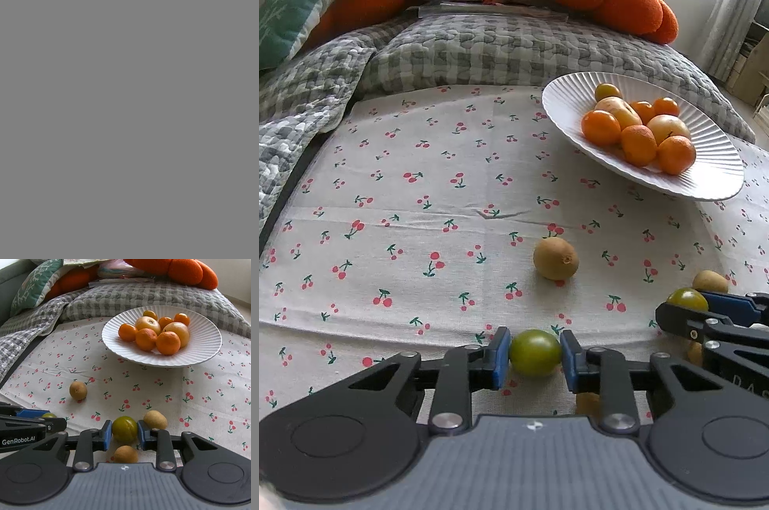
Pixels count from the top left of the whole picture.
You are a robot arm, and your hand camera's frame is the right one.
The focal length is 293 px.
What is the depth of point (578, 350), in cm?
11.5
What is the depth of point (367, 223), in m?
0.198
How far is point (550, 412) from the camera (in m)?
0.150
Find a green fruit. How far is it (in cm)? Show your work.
Pixel: (535, 355)
Endpoints: (533, 378), (537, 329)
Size in the image = √((537 - 533)² + (378 - 329)²) = 49 px
Real size ≈ 2.5 cm
Distance from the camera = focal length · real size / size in the image = 293 · 2.5 / 49 = 14.9 cm
